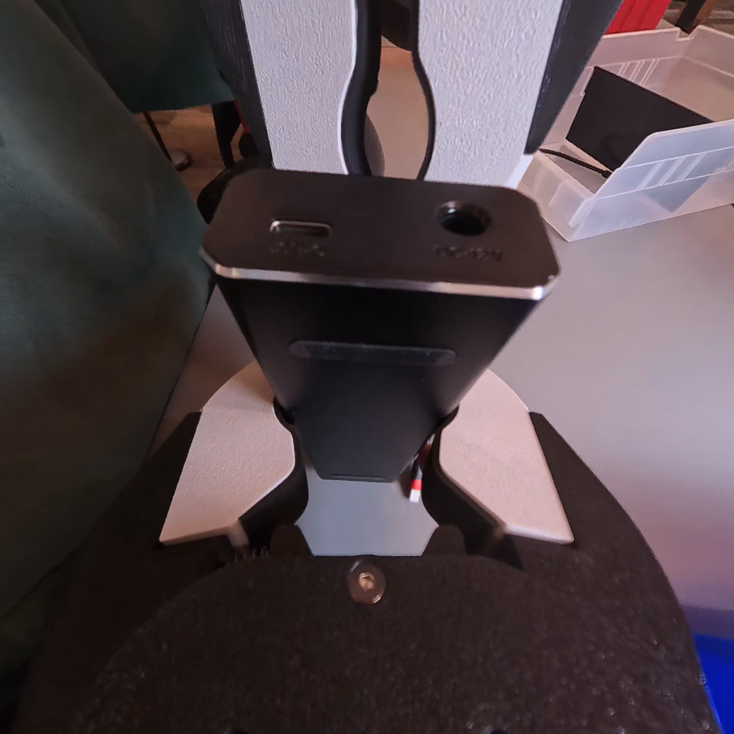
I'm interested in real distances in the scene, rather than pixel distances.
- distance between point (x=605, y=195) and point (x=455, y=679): 14.1 inches
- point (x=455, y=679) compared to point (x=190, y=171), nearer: point (x=455, y=679)
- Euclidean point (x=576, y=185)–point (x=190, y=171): 86.3 inches
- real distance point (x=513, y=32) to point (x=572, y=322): 10.0 inches
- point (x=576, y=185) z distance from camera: 11.0 inches
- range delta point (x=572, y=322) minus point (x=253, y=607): 8.6 inches
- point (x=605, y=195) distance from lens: 10.6 inches
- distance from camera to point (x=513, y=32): 2.3 inches
